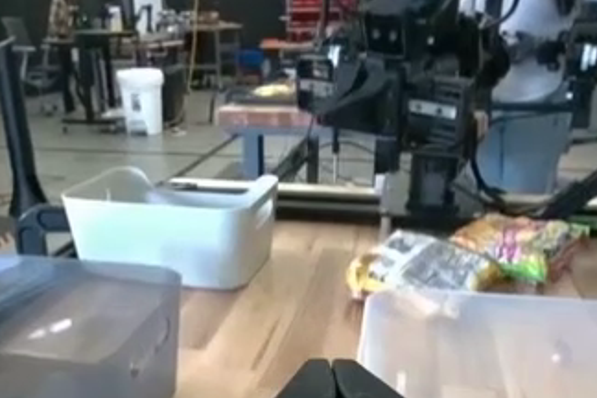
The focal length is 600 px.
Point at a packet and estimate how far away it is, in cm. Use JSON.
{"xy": [529, 244], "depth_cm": 59.0}
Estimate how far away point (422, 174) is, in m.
0.714
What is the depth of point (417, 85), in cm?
54.6
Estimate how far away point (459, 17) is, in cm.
59.7
